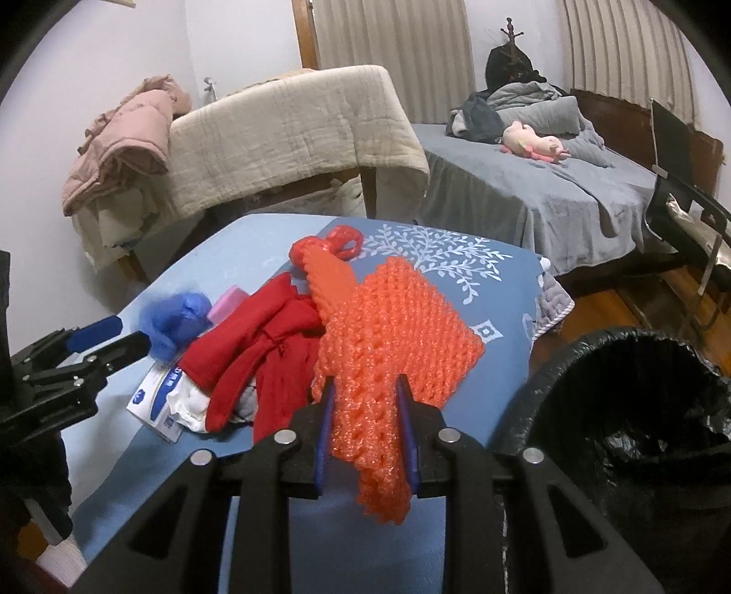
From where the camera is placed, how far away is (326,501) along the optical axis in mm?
152

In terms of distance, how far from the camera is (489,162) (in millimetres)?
823

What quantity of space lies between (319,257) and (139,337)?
0.189 meters

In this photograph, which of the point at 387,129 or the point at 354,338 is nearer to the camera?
the point at 354,338

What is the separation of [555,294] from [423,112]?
2.573m

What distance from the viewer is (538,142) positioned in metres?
0.818

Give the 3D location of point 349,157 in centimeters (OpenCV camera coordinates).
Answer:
(-4.0, -37.9, 61.9)

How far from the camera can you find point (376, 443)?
0.097m

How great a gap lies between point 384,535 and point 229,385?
0.144m

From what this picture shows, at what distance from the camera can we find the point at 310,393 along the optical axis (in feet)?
0.613

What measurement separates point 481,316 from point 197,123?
0.730 m

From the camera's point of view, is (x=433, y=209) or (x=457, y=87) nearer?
(x=433, y=209)

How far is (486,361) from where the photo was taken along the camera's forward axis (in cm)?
21.7

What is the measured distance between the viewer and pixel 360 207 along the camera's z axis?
5.732 feet

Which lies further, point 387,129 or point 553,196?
point 553,196

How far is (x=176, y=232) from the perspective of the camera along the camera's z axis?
1468mm

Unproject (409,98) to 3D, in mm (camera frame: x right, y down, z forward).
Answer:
(400, -1961, 2014)

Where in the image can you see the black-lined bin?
[640,411]
